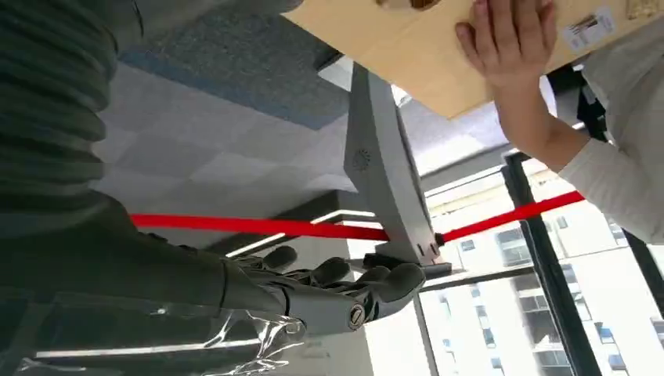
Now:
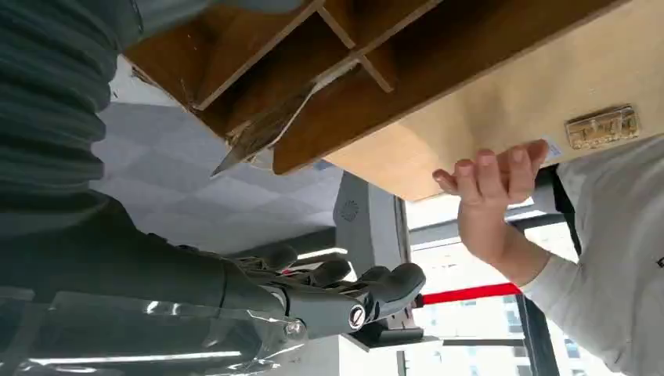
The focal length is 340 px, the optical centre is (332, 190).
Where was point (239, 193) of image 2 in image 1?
[238, 168]
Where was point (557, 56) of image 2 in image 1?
out of view
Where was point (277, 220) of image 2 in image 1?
[278, 191]
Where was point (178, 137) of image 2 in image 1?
[169, 116]
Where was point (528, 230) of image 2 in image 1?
[526, 162]
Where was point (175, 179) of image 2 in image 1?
[170, 164]
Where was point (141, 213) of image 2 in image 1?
[140, 206]
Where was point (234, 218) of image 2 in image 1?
[235, 196]
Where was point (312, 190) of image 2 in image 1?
[310, 154]
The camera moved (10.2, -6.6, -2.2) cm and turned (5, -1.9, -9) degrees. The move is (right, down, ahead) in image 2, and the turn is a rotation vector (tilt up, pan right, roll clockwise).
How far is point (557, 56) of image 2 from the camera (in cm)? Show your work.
In image 1: out of view, so can't triangulate
Estimated depth ≈ 33.1 cm
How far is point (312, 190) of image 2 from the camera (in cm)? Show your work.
In image 1: (310, 154)
Lens distortion: small
With the camera's turn undone = (310, 154) rotated by (-5, 1.9, 9) degrees = (325, 182)
Disparity in x = 325 − 312 = 13 px
Pixels from centre = 325 − 332 = -7 px
Depth = (focal length × move right − pixels from centre × move ahead) / disparity = (340 × 10.2 − (-7) × (-2.2)) / 13 = (3468 − 15.4) / 13 = 3452.6 / 13 = 265.6 cm
